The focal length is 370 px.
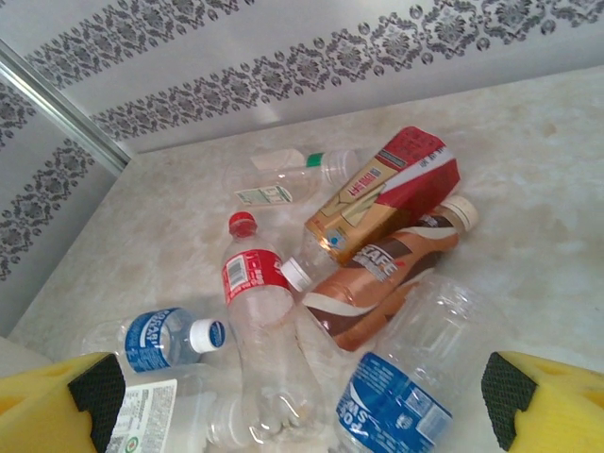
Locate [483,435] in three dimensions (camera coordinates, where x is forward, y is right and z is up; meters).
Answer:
(0.239, 0.118, -0.133)

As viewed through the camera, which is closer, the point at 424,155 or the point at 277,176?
the point at 424,155

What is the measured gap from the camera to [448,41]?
41.0 centimetres

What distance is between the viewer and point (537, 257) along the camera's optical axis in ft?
0.945

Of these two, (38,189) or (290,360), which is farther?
(38,189)

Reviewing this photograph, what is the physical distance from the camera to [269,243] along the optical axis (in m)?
0.379

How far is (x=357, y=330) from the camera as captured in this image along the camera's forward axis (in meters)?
0.273

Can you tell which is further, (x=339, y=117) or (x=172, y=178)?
(x=172, y=178)

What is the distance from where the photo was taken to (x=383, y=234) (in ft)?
1.057

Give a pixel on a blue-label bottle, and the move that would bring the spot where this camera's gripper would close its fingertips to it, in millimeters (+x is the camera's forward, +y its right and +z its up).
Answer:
(396, 406), offset (125, 55, -68)

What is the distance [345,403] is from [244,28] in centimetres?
44.9

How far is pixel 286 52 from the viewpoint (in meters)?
0.482

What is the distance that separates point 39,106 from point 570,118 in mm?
829

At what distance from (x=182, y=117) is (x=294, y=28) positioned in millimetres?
285

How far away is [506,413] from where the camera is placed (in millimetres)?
85

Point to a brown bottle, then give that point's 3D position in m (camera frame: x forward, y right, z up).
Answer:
(377, 275), at (0.280, 0.057, -0.034)

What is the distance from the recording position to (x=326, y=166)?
400 millimetres

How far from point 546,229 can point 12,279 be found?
800 millimetres

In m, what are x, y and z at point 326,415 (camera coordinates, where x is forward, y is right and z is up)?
(0.293, 0.019, -0.147)
